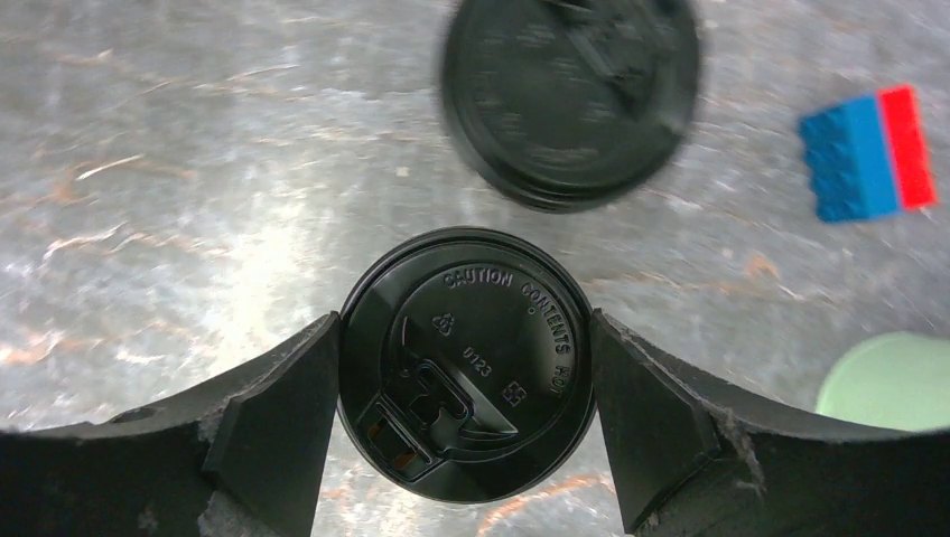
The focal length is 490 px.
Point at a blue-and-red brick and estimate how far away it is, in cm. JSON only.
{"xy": [865, 145], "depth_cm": 24.8}
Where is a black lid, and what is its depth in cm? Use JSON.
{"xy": [568, 90], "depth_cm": 15.2}
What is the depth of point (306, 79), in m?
0.263
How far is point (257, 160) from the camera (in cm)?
26.3
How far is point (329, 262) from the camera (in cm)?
26.6
